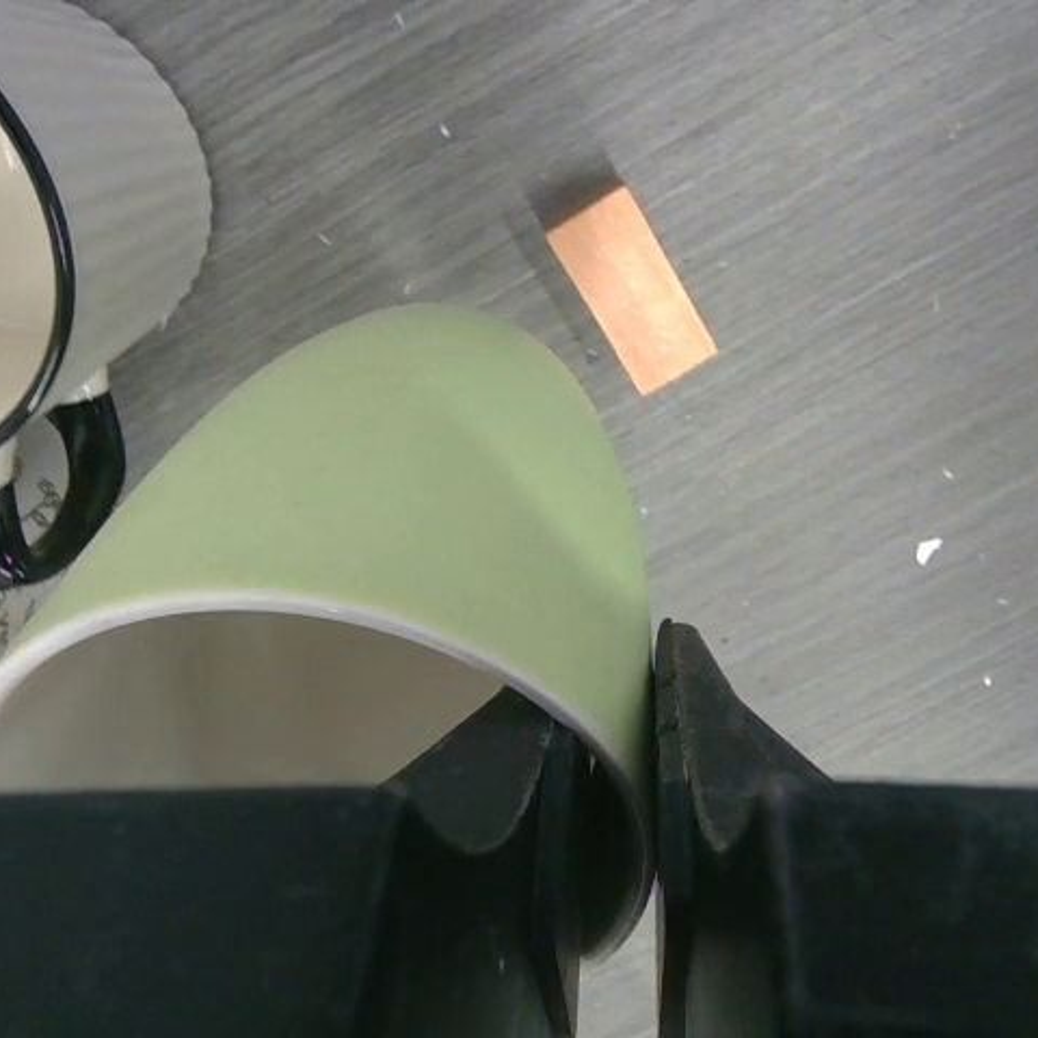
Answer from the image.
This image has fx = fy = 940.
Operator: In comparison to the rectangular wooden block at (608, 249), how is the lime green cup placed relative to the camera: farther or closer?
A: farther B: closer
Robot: B
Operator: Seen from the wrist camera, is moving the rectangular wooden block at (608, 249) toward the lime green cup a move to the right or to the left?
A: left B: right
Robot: A
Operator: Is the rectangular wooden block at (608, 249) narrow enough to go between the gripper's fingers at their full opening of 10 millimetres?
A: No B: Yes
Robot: A
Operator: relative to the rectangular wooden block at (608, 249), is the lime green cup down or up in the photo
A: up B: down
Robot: B
